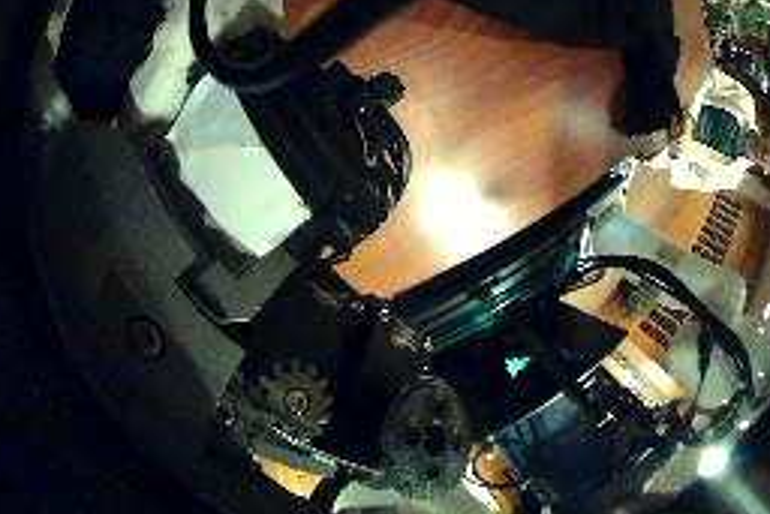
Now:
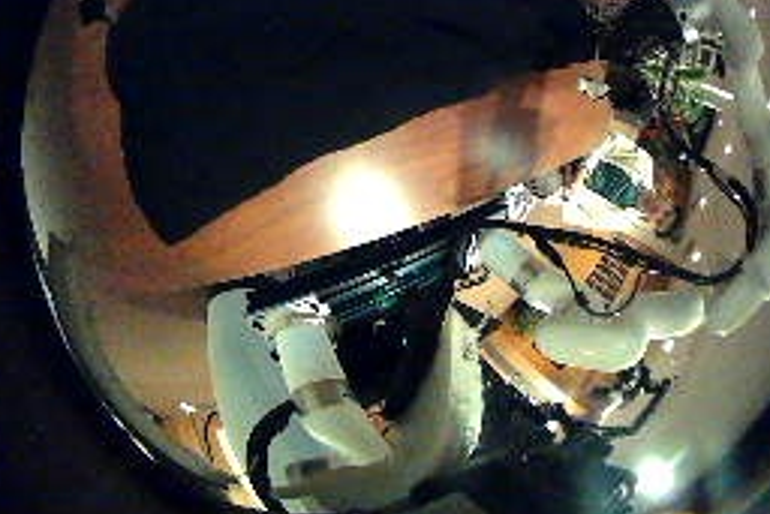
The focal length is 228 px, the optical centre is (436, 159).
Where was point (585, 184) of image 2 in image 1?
[693, 137]
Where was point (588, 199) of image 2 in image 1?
[697, 155]
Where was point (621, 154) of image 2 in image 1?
[721, 94]
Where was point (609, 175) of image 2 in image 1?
[715, 121]
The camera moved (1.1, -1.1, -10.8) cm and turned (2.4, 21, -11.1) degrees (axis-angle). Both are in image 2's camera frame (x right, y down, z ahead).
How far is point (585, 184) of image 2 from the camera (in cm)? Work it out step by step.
Match in image 1: (693, 137)
Lens distortion: too large to triangulate
Depth ≈ 107.6 cm
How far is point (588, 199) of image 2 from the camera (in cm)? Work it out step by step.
Match in image 1: (697, 155)
Lens distortion: too large to triangulate
Depth ≈ 107.8 cm
